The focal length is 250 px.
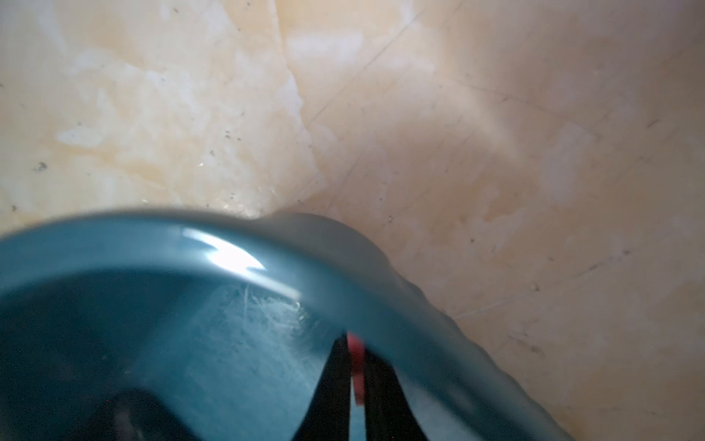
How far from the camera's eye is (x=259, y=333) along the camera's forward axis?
3.89 inches

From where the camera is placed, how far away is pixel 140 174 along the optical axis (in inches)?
3.70

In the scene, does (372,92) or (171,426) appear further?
(171,426)

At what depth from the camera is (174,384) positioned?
104 mm

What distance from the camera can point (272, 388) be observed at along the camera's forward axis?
0.341 ft

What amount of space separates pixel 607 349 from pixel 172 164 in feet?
0.59

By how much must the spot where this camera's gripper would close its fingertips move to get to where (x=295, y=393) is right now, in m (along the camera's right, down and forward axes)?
(-0.025, 0.018, 0.008)

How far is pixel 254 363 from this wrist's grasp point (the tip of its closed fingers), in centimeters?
4.3

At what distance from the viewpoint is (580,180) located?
0.281 ft

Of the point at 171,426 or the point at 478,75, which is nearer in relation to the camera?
the point at 478,75

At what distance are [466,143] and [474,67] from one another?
23 millimetres

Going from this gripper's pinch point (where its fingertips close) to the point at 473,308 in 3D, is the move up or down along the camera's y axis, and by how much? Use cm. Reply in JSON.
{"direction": "up", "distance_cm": 1.8}

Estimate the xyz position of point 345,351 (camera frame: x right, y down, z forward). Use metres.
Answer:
(-0.003, 0.042, 0.083)

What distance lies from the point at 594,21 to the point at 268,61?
0.347ft

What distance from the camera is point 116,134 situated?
92mm

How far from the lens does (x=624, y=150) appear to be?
83 mm

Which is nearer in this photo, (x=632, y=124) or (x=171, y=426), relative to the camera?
(x=632, y=124)

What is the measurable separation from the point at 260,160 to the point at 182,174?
0.102 ft

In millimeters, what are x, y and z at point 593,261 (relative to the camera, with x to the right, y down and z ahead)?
(88, 15, 90)

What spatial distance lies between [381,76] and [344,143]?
0.079ft

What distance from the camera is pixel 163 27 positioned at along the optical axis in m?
0.09

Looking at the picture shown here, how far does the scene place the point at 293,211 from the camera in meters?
0.09

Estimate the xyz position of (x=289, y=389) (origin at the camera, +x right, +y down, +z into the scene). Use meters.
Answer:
(-0.027, 0.067, 0.103)

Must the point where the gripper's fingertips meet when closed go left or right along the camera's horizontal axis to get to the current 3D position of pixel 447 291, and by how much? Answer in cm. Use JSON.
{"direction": "right", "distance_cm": 3.6}

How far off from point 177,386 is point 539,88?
0.571 feet
